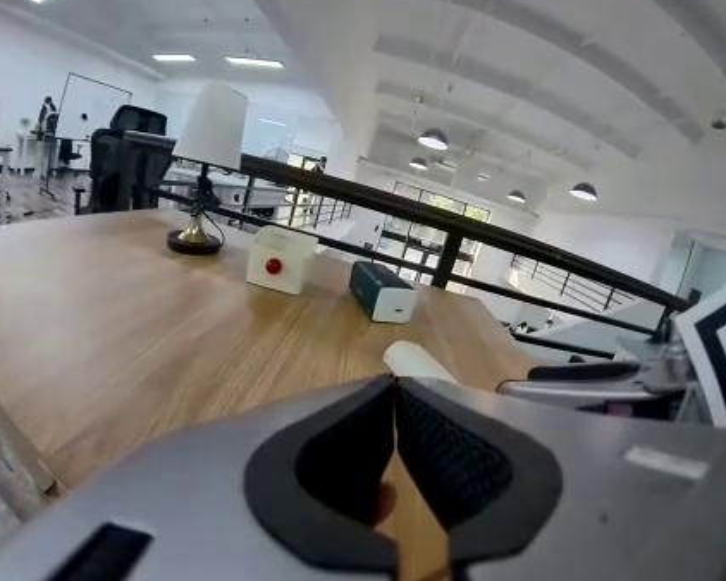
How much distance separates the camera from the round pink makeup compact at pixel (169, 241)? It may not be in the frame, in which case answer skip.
skip
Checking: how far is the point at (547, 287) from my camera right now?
502.1 cm
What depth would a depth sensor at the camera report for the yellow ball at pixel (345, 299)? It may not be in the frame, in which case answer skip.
skip
